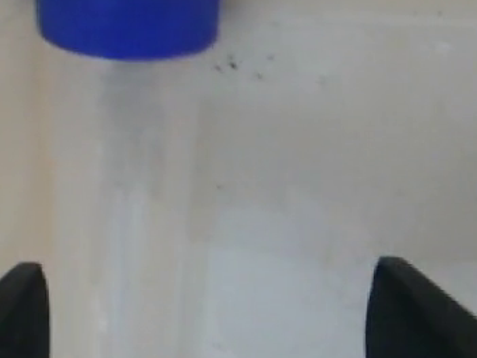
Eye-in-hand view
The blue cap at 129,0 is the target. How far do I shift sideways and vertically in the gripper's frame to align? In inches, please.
Go 0.5 in to the left and 2.1 in up.
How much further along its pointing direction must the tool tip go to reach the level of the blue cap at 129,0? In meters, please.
Roughly 0.010 m ahead of the tips.
